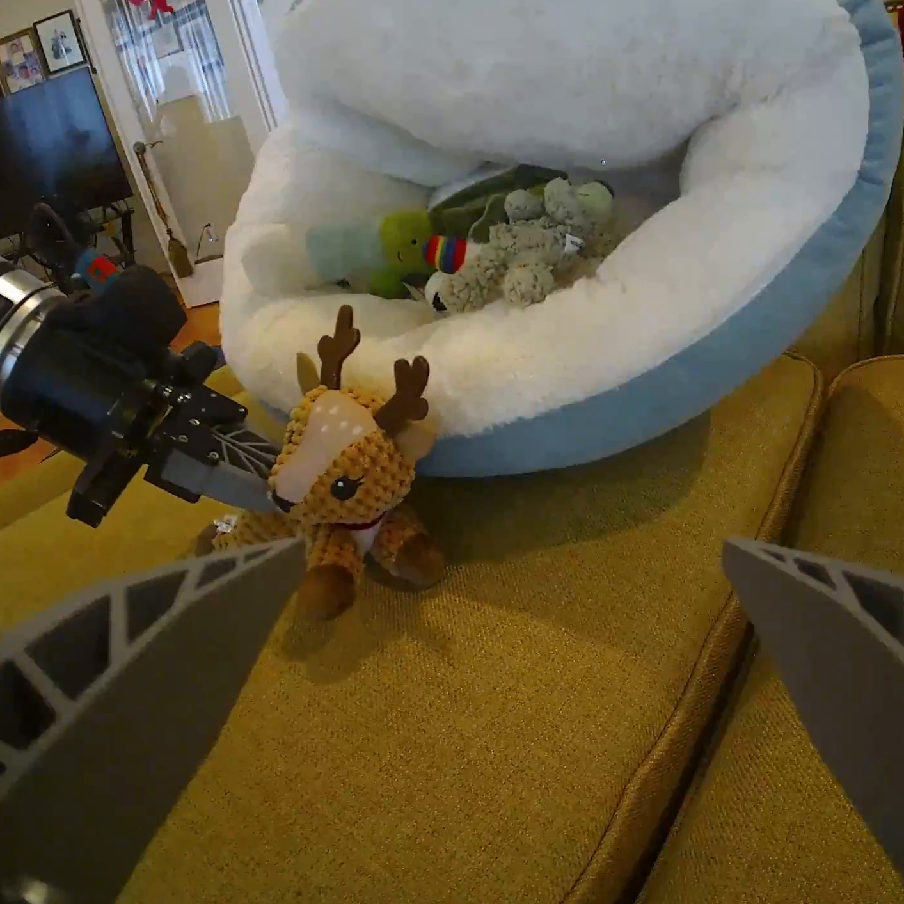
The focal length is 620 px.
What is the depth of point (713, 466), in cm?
39.4
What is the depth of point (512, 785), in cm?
24.7
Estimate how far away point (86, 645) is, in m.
0.069
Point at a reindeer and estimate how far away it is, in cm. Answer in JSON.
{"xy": [345, 467], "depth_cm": 28.4}
